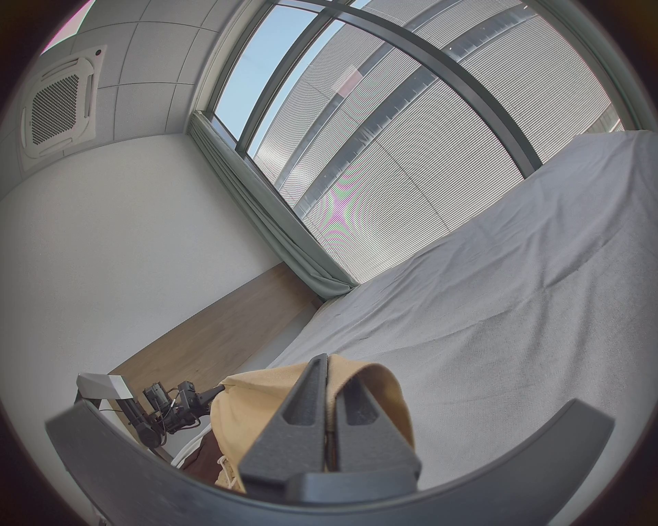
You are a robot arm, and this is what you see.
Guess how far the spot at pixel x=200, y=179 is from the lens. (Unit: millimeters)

1355 mm

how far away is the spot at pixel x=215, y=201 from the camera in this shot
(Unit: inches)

53.2 in

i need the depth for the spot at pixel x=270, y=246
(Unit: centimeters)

138.5 cm

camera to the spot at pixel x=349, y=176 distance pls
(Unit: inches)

41.5 in

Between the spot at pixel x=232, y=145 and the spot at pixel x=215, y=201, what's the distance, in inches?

24.6 in

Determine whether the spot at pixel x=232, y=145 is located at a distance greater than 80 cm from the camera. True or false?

True

